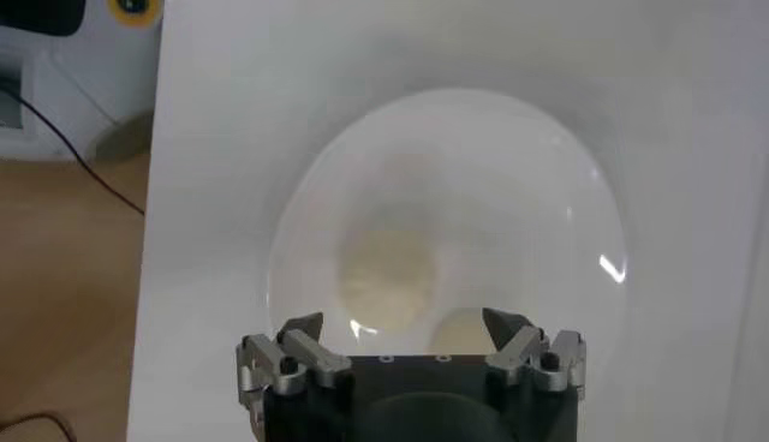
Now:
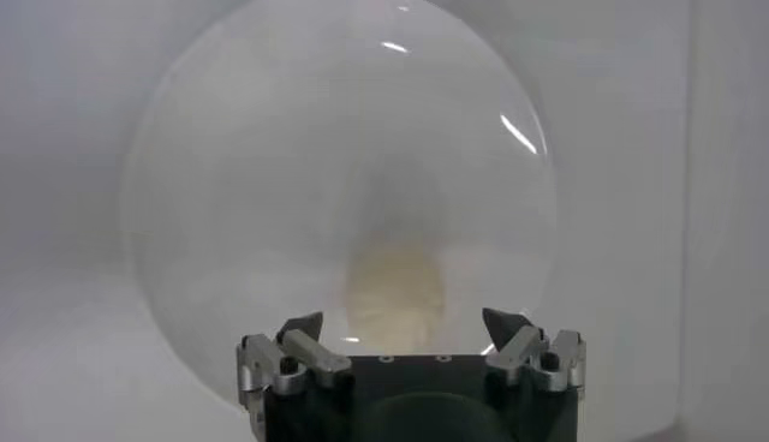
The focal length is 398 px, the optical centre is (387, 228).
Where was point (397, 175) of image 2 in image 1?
[486, 252]
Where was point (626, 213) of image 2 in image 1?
[686, 305]
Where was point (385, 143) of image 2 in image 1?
[480, 222]
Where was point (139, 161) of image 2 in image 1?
[286, 223]
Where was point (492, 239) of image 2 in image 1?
[561, 317]
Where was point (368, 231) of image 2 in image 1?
[455, 297]
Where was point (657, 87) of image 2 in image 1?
[732, 192]
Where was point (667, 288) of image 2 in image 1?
[717, 381]
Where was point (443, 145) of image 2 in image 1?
[530, 229]
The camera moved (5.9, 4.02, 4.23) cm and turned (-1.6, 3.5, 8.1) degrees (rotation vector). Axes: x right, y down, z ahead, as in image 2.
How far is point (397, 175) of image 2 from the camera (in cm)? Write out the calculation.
In image 1: (486, 252)
Lens distortion: small
Without the rotation = (486, 252) rotated by (1.6, -3.5, -8.1) degrees = (462, 228)
Disparity in x = 462 - 397 = 65 px
Pixels from centre = 462 - 387 = 75 px
Depth = (focal length * move right - pixels from centre * move ahead) / disparity = (398 * 5.9 - 75 * 4.23) / 65 = (2348.2 - 317.25) / 65 = 2030.95 / 65 = 31.2 cm
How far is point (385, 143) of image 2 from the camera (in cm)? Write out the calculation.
In image 1: (480, 222)
Lens distortion: small
Without the rotation = (480, 222) rotated by (1.6, -3.5, -8.1) degrees = (452, 200)
Disparity in x = 452 - 385 = 67 px
Pixels from centre = 452 - 387 = 65 px
Depth = (focal length * move right - pixels from centre * move ahead) / disparity = (398 * 5.9 - 65 * 4.23) / 67 = (2348.2 - 274.95) / 67 = 2073.25 / 67 = 30.9 cm
